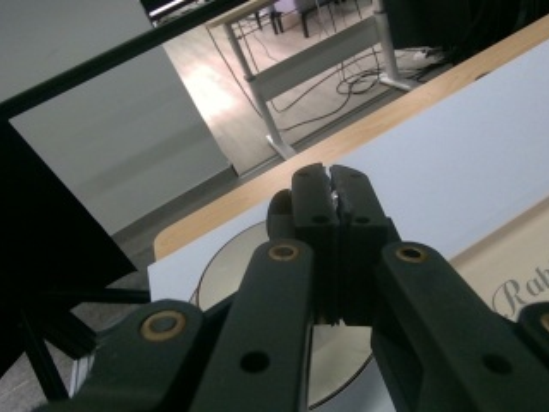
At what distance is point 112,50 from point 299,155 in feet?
2.15

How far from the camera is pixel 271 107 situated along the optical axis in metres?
2.37

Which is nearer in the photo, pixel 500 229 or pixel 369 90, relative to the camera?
pixel 500 229

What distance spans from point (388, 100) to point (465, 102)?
1.52 m

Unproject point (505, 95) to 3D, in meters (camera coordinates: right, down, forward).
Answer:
(0.289, -0.139, 0.443)

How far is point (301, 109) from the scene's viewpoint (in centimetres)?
220.6

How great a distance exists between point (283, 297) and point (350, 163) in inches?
16.06

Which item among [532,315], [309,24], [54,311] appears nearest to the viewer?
[532,315]

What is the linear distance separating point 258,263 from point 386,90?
2.10m

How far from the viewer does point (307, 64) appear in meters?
1.81

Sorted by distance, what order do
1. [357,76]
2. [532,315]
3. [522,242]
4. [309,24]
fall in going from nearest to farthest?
[532,315]
[522,242]
[357,76]
[309,24]

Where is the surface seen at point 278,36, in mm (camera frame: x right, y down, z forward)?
(47, -1617, 3542)

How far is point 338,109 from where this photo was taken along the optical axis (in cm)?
201.6

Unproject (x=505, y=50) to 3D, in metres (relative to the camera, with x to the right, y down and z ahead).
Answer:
(0.379, -0.255, 0.579)

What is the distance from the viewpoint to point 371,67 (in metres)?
2.30

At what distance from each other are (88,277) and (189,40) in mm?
4034

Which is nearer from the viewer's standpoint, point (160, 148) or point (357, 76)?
point (160, 148)

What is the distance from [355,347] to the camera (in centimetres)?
25.8

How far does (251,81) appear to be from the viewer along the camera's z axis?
174.3 centimetres

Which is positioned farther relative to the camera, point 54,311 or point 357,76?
point 357,76

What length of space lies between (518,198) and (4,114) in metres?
1.06

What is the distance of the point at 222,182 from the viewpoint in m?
1.83

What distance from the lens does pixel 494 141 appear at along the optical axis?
1.264ft
